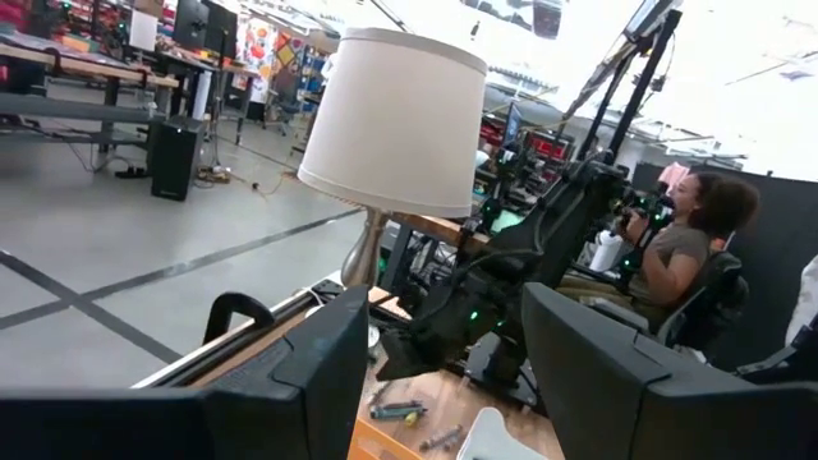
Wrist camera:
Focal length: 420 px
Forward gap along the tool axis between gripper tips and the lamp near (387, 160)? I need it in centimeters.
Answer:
40.2 cm
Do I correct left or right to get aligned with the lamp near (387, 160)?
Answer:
left
